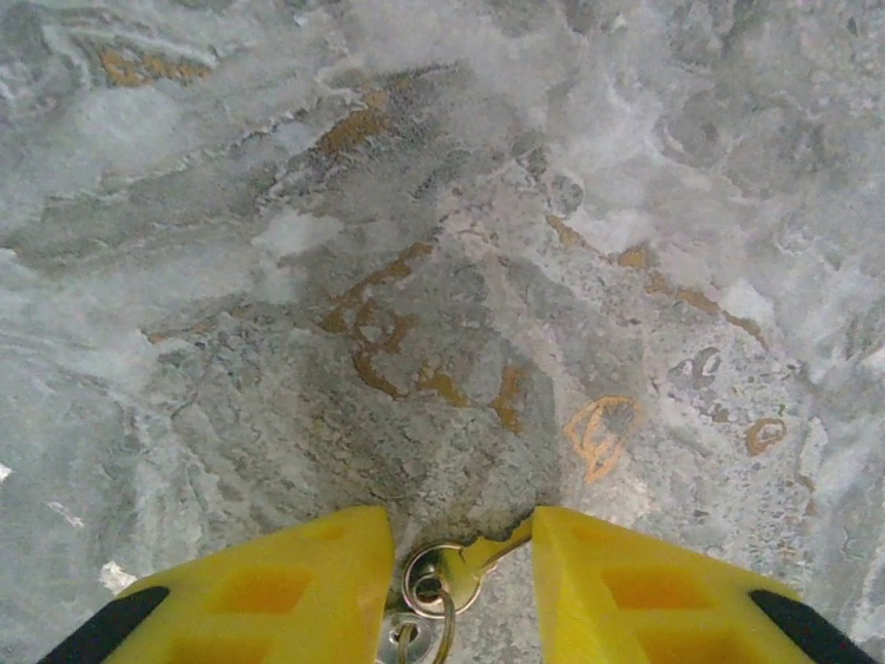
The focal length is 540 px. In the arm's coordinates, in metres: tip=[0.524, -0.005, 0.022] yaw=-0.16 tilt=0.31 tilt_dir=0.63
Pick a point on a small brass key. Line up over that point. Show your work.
Small brass key: at (486, 547)
Where the gripper would land: (453, 528)
Error right in the picture ≈ 0.006 m
Error up in the picture ≈ -0.005 m
Picture right, in the arm's axes = (cos(yaw), sin(yaw)) = (cos(-0.16), sin(-0.16)) = (0.987, -0.159)
Picture up, in the arm's axes = (-sin(yaw), cos(yaw)) = (0.159, 0.987)
Move = error right · picture right + error up · picture up = 0.006 · (0.987, -0.159) + (-0.005) · (0.159, 0.987) = (0.005, -0.006) m
Goal = tip + move = (0.524, -0.005) + (0.005, -0.006) = (0.529, -0.011) m
Distance to move = √(0.005² + (-0.006)²) = 0.008 m
Already lined up (within 0.02 m)? 0.008 < 0.02, so yes
